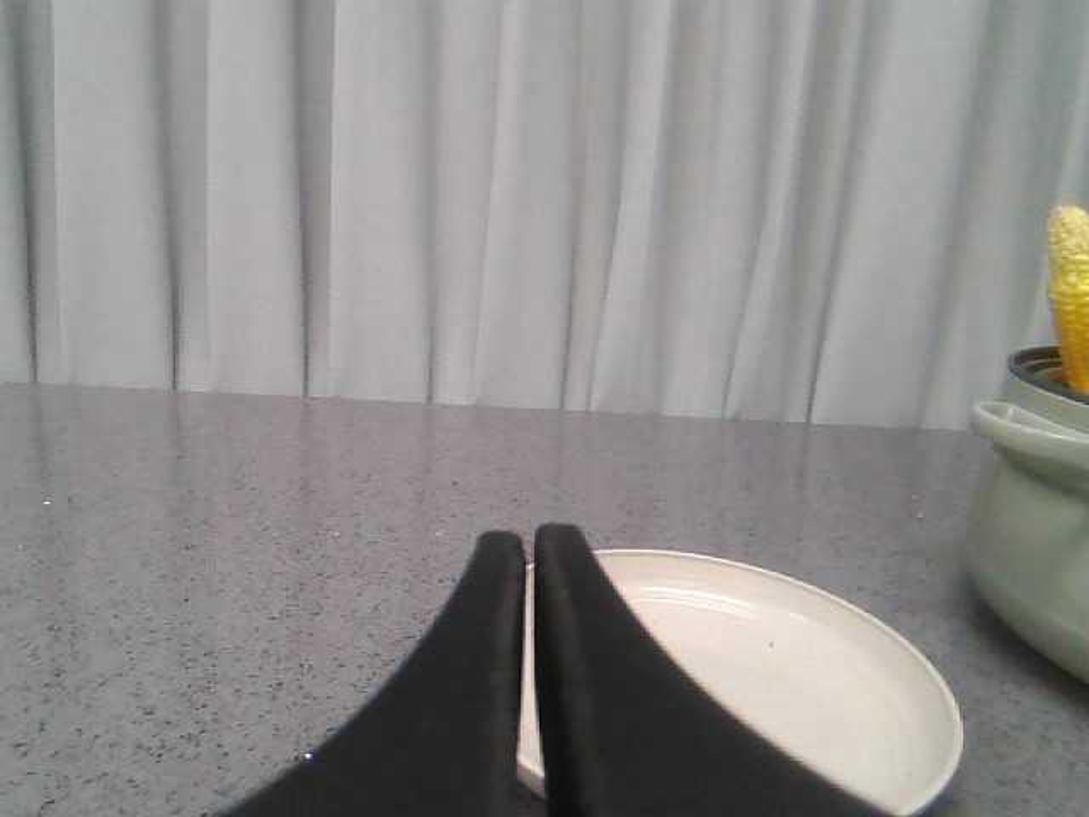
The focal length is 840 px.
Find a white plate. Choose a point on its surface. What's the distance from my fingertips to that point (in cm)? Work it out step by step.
Where the fingertips would meet: at (527, 582), depth ≈ 12.0 cm
White plate: at (800, 662), depth ≈ 37.6 cm
Forward = object depth − fingertip depth = 37.6 − 12.0 = 25.6 cm
Right of the fingertips ≈ 12.1 cm
Down from the fingertips ≈ 9.9 cm
Distance = √(forward² + right² + down²) = √(25.6² + 12.1² + 9.9²) = 30.0 cm
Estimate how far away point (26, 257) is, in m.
0.789
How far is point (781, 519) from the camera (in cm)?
56.4
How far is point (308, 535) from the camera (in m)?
0.501
